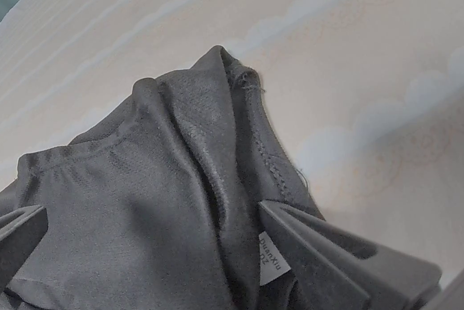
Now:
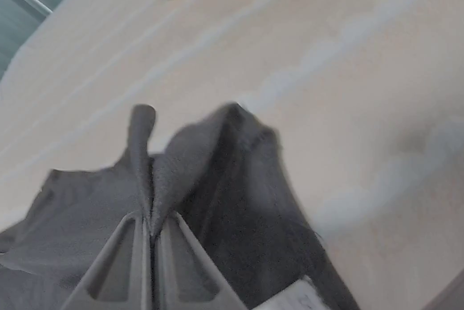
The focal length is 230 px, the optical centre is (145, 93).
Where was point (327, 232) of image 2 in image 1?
[309, 170]
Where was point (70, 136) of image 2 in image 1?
[57, 88]
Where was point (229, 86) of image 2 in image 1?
[215, 34]
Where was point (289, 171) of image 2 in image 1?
[270, 109]
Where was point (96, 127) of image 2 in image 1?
[83, 77]
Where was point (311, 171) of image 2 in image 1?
[291, 110]
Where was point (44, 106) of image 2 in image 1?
[32, 63]
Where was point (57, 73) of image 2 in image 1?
[46, 32]
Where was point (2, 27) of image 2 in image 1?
out of view
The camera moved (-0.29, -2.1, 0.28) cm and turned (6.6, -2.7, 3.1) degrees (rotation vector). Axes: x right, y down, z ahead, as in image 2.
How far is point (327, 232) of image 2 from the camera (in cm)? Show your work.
In image 1: (309, 170)
Lens distortion: too large to triangulate
Depth by eye ≈ 7.2 cm
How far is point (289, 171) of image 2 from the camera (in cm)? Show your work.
In image 1: (270, 109)
Lens distortion: too large to triangulate
Depth by eye ≈ 9.7 cm
